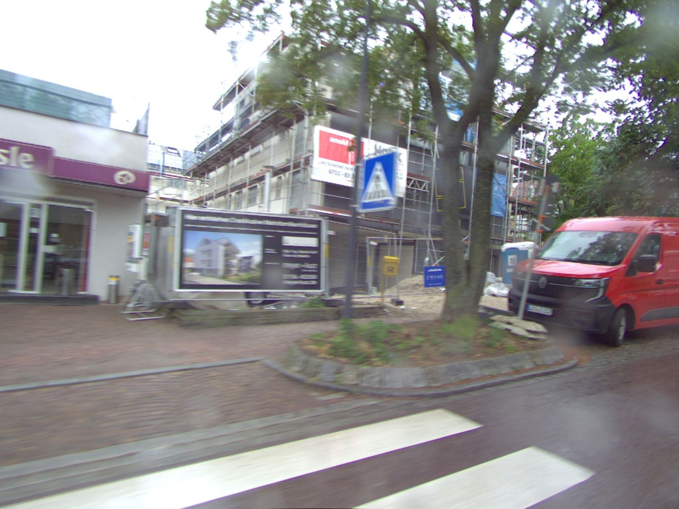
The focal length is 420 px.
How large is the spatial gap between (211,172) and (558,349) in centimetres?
2842

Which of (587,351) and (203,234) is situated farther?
(203,234)

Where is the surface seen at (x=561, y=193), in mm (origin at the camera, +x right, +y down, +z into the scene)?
(12653, -3353, 24640)

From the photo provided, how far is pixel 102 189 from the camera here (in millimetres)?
10512

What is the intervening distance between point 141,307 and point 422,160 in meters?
7.15

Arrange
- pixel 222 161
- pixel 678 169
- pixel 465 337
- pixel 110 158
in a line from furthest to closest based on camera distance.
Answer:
pixel 222 161
pixel 678 169
pixel 110 158
pixel 465 337

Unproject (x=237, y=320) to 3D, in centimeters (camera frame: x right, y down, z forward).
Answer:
(-199, 123, 801)

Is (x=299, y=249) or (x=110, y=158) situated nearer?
(x=299, y=249)

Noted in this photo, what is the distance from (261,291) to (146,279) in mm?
2714

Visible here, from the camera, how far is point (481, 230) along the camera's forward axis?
756cm

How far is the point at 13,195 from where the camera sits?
9.49 m

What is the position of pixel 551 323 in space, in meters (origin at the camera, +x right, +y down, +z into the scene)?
(4.04, 1.26, 8.21)

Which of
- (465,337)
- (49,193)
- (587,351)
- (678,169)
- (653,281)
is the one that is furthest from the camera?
(678,169)

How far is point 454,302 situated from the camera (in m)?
7.37

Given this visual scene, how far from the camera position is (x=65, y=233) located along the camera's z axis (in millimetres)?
12317

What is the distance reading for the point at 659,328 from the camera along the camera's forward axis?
9658 millimetres

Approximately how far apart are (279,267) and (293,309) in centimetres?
101

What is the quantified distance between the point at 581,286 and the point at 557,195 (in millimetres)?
19207

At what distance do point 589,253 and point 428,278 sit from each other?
711cm

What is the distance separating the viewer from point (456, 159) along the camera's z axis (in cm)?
758

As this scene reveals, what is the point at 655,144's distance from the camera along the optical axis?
46.9ft

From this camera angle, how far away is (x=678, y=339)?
8365 mm

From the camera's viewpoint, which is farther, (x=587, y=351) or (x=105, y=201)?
(x=105, y=201)
